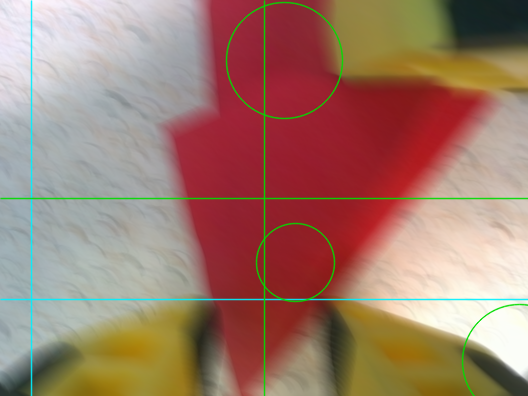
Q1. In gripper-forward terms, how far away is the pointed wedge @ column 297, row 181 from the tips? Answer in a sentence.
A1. I'd say 1.0 centimetres.

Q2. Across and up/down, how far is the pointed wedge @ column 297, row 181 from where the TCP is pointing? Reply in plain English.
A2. 0.7 centimetres to the right and 3.8 centimetres up in the gripper's own frame.

